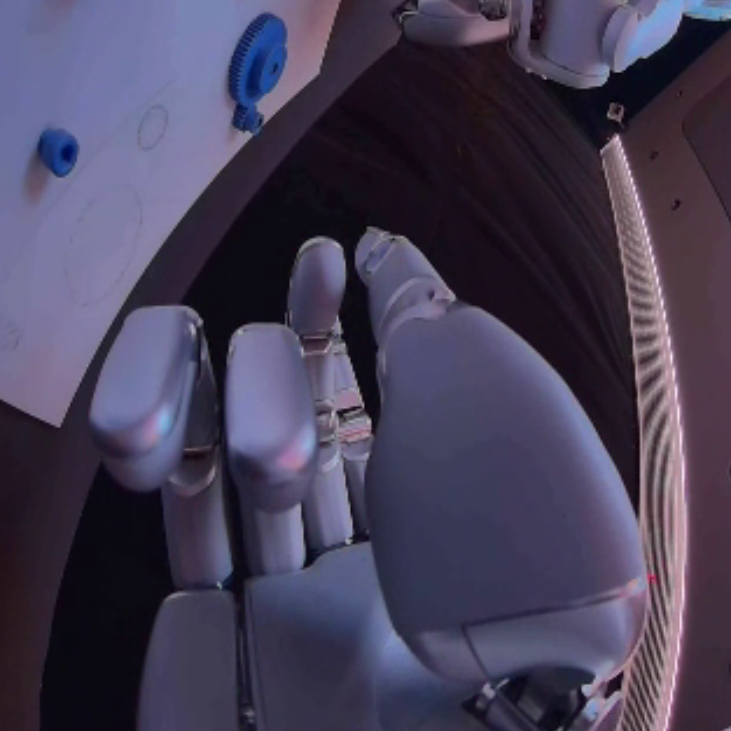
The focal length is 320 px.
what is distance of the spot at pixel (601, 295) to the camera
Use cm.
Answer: 137.7 cm.
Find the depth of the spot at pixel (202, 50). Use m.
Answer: 0.140 m.
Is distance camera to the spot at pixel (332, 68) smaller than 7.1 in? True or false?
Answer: False.
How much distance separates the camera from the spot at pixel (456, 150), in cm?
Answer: 99.6 cm.
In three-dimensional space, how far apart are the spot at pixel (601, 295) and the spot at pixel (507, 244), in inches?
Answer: 33.4 in.
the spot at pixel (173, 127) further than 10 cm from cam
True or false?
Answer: True.
